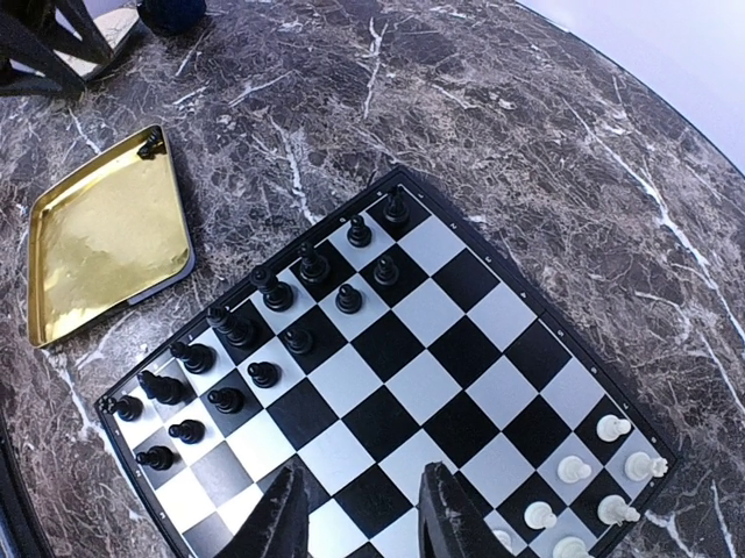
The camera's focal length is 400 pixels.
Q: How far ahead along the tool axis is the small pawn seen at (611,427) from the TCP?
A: About 6.8 centimeters, forward only.
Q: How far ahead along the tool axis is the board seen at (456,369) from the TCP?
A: About 11.4 centimeters, forward only.
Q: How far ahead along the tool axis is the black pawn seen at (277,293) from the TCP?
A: About 14.9 centimeters, forward only.
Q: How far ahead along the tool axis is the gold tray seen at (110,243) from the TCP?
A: About 21.7 centimeters, forward only.
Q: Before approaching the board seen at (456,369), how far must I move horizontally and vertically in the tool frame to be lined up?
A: To center the board seen at (456,369) on the tool axis, the gripper moves 5.3 centimeters right and 5.3 centimeters down.
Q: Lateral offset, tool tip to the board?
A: About 5.3 centimeters right, I think.
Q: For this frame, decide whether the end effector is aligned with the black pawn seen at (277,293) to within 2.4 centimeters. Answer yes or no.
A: No
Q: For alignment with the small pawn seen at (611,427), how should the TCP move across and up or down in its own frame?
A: Move the gripper 13.9 centimeters right and 6.7 centimeters down.
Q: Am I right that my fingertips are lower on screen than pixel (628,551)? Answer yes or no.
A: No.
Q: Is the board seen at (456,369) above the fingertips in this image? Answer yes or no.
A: Yes.
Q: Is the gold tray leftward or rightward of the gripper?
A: left
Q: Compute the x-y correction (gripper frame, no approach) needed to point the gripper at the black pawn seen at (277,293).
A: Move 5.2 centimeters left and 2.3 centimeters down.
